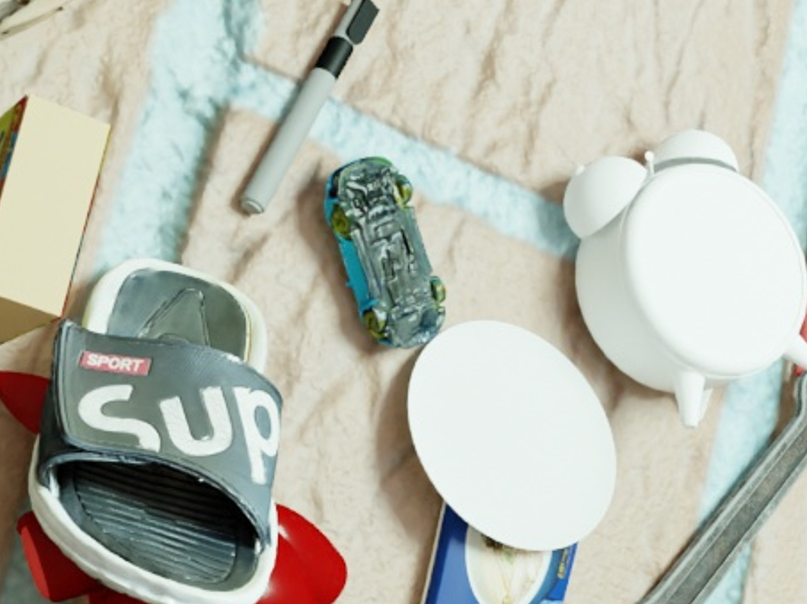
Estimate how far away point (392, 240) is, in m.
0.865
